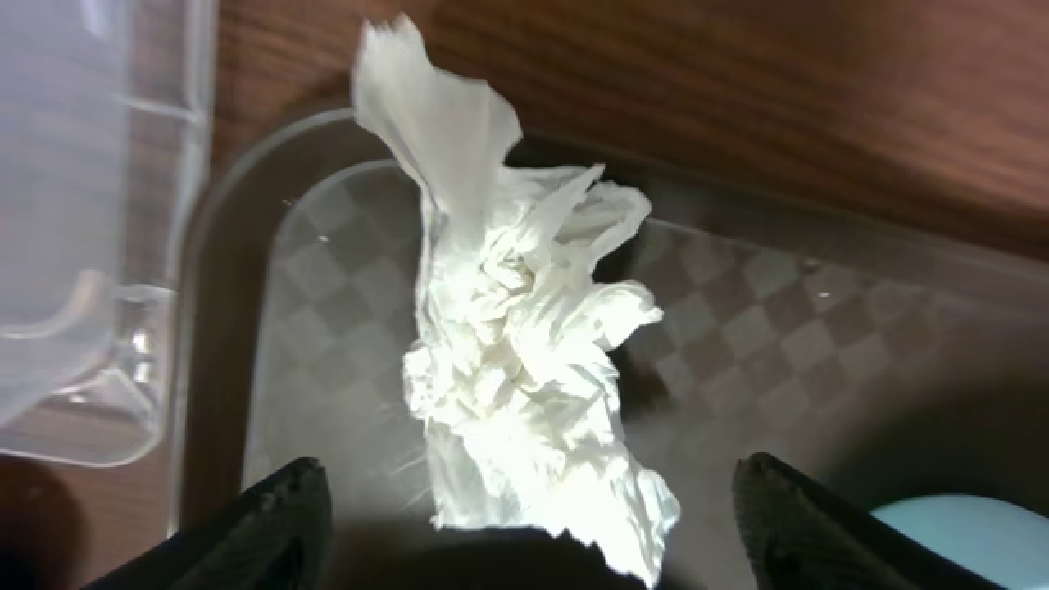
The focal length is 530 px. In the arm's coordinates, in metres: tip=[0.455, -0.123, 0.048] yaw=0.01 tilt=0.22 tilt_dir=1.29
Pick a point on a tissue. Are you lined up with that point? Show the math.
Tissue: pixel (512, 394)
Where the gripper would land: (516, 409)
Offset right in the picture ~ -0.001 m
Offset up in the picture ~ 0.004 m
Picture right, in the arm's axes = (cos(yaw), sin(yaw)) = (cos(0.01), sin(0.01)) = (1.000, 0.010)
Picture up, in the arm's axes = (-sin(yaw), cos(yaw)) = (-0.010, 1.000)
Move = offset right * picture right + offset up * picture up = -0.001 * (1.000, 0.010) + 0.004 * (-0.010, 1.000) = (-0.001, 0.004) m
Goal = tip + move = (0.455, -0.123) + (-0.001, 0.004) = (0.454, -0.119) m
Length of the move = sqrt((-0.001)**2 + 0.004**2) = 0.004 m
Lined up (within 0.02 m)? 0.004 < 0.02, so yes
